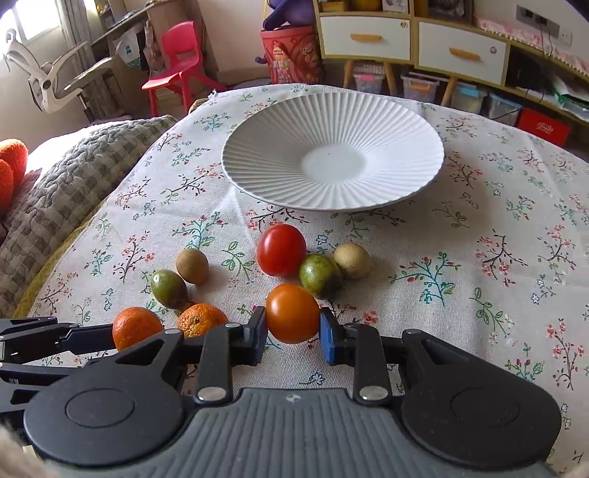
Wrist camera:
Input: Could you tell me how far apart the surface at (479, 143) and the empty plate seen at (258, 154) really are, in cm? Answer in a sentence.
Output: My estimate is 28.0 centimetres.
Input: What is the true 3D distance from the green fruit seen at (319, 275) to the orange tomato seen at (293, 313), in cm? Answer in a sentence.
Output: It comes to 4.4 centimetres.
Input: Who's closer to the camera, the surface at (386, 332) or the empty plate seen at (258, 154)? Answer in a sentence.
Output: The surface at (386, 332) is nearer the lens.
